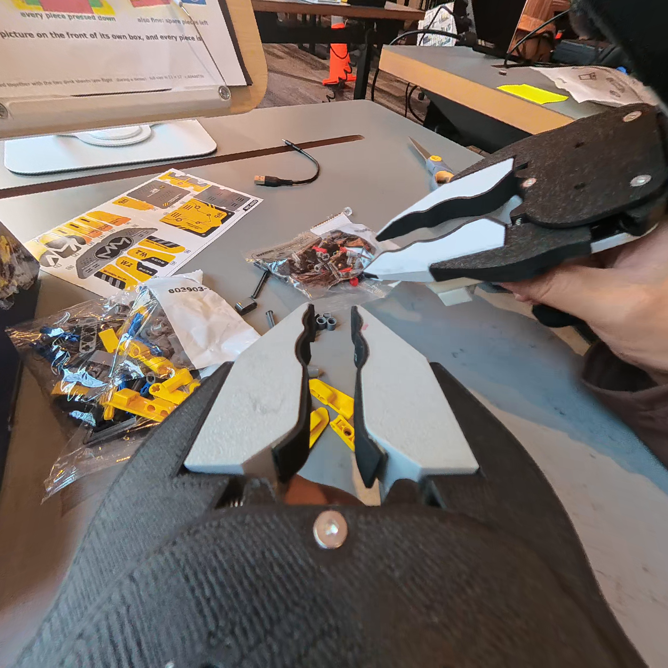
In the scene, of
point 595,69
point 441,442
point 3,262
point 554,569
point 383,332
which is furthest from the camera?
point 595,69

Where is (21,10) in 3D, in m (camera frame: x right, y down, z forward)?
(-0.247, -0.256, 0.222)

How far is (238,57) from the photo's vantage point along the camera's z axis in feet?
1.048

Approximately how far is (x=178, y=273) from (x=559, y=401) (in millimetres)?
316

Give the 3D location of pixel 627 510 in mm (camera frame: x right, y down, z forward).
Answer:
(172, 103, 164)

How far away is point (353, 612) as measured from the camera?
0.041m

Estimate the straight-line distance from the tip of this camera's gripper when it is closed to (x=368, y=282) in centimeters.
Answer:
11.6

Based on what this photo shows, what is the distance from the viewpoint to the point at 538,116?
0.400 m

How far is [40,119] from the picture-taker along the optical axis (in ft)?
0.773

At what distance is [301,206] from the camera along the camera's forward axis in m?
0.326

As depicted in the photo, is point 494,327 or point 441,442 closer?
point 441,442

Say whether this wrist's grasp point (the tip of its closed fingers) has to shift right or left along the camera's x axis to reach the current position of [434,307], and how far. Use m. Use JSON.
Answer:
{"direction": "right", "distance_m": 0.090}

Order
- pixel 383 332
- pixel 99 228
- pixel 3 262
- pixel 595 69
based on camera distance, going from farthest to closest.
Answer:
pixel 595 69
pixel 99 228
pixel 3 262
pixel 383 332

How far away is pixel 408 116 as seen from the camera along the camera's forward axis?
255.8 cm

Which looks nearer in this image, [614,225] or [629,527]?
[614,225]

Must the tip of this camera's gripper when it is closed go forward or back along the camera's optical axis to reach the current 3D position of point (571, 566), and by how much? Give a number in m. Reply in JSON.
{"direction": "back", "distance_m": 0.103}

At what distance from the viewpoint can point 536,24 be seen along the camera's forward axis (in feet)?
7.623

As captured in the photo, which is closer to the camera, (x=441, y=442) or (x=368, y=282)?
(x=441, y=442)

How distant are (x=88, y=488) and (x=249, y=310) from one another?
0.138 m

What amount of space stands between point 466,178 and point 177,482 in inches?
8.76

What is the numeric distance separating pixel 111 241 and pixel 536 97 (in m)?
0.594

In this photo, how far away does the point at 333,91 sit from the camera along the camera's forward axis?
2872mm

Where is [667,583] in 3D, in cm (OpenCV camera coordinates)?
(17.2, 12.9, 14.5)

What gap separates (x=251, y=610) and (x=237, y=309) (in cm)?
19.8

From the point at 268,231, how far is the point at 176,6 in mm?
235

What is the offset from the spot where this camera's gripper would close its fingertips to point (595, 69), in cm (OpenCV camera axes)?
(39.1, -38.1, 26.7)

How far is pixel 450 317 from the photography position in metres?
0.243
